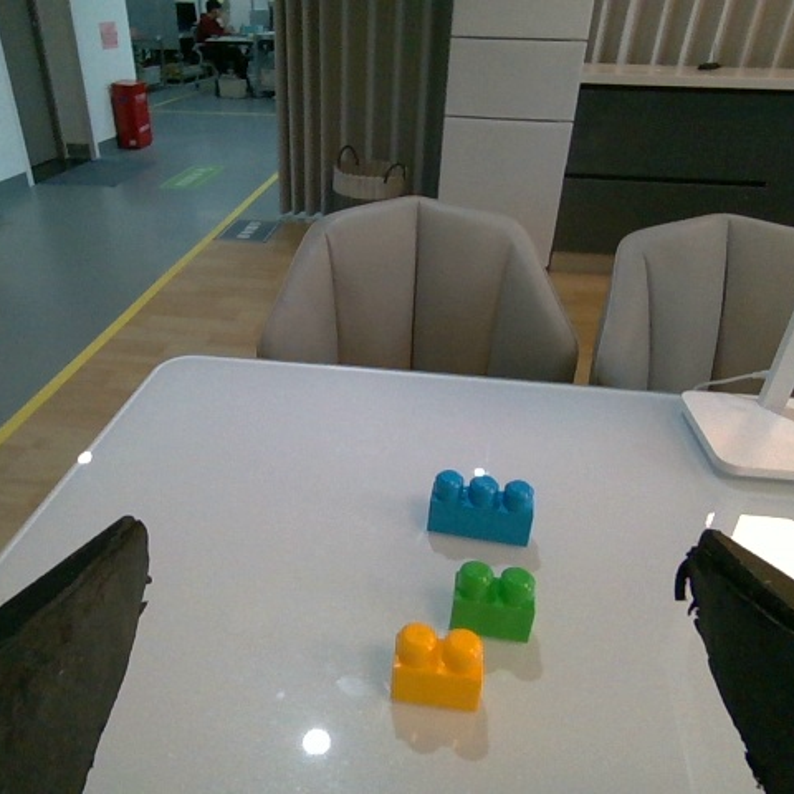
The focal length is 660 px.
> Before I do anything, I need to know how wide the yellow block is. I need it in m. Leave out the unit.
0.061
